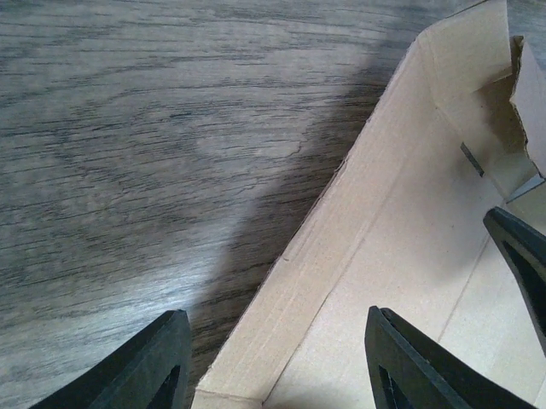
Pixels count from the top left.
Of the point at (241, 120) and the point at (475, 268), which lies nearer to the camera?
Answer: point at (241, 120)
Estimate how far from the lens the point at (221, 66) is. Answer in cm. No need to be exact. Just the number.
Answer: 13
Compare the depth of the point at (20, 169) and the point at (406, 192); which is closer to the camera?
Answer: point at (20, 169)
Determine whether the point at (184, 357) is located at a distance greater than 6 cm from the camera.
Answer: Yes.
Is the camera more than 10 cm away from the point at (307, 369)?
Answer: Yes.
